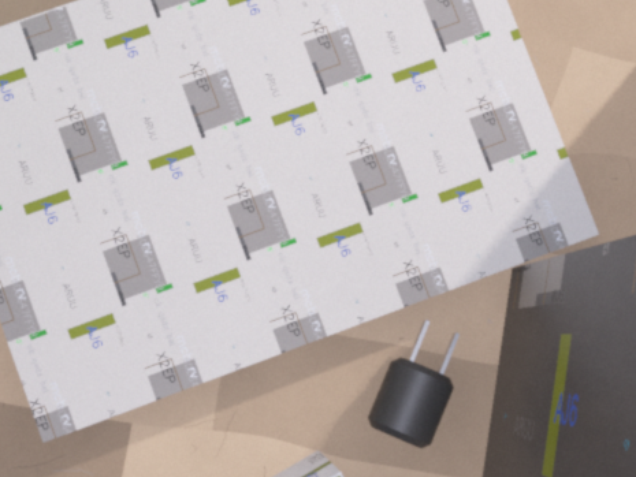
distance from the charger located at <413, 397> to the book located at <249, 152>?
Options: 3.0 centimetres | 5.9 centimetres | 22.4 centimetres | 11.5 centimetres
11.5 centimetres
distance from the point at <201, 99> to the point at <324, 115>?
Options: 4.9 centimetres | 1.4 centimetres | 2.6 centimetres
4.9 centimetres
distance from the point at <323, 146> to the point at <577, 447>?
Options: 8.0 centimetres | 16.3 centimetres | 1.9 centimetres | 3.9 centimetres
16.3 centimetres
